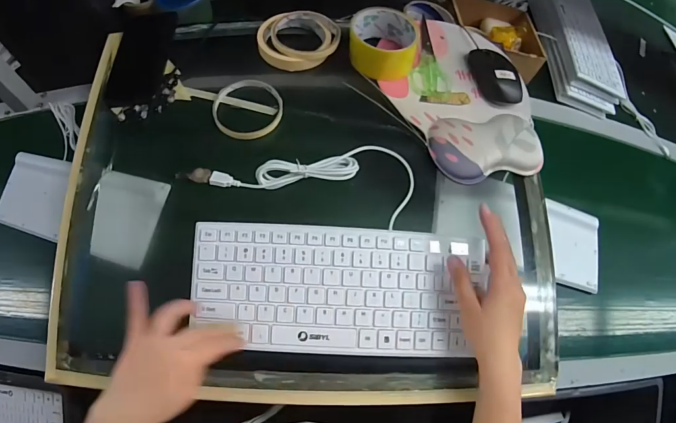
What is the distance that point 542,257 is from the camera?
1.491ft

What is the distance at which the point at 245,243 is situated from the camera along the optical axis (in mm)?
392

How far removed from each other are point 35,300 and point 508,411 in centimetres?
61.8

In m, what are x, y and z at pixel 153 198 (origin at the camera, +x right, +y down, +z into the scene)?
(-0.246, -0.024, 0.514)

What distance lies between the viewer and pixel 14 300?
0.452 m

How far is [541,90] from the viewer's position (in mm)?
687

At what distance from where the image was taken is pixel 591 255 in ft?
1.867

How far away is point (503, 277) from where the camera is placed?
35.1cm

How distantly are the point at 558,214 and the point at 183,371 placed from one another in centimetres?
55.9

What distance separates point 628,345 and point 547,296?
283mm

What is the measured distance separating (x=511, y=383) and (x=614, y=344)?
1.141 feet

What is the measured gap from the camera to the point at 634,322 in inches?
21.55

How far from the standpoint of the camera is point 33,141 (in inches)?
58.22

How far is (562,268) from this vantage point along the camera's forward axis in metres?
0.561

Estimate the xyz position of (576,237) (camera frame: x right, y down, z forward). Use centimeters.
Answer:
(38.4, 2.2, 57.3)

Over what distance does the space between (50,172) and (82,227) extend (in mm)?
189

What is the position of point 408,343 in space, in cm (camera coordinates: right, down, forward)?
(7.2, 12.7, 38.5)
